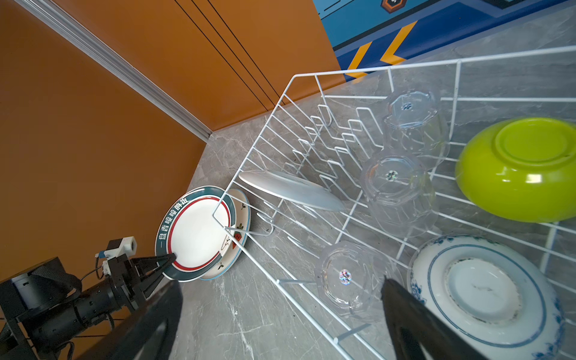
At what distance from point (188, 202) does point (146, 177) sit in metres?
0.31

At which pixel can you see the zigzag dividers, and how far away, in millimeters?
[343, 136], 424 millimeters

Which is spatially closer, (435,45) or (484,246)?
(484,246)

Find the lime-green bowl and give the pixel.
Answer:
[523, 168]

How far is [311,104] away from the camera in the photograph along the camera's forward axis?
554 mm

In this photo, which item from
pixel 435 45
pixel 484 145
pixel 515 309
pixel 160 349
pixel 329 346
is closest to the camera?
pixel 160 349

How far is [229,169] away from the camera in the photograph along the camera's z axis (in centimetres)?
64.5

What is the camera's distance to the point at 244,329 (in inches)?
14.60

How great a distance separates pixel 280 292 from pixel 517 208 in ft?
1.08

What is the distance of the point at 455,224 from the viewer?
0.26 meters

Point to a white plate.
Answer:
(289, 189)

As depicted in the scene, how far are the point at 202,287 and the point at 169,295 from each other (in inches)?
18.30

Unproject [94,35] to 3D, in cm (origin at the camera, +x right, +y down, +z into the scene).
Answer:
(-54.7, -38.3, 59.4)

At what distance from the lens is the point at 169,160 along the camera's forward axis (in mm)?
763

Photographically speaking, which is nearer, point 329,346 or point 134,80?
point 329,346

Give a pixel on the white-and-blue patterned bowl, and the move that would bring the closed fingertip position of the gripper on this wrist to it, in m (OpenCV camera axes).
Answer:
(483, 293), offset (0.174, 0.045, 0.079)

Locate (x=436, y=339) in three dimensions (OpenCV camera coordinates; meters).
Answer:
(0.048, 0.048, 0.062)

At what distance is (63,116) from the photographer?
558mm

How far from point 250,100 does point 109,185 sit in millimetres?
504

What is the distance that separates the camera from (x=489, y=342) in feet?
0.54

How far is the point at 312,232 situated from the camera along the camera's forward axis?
37.3 cm
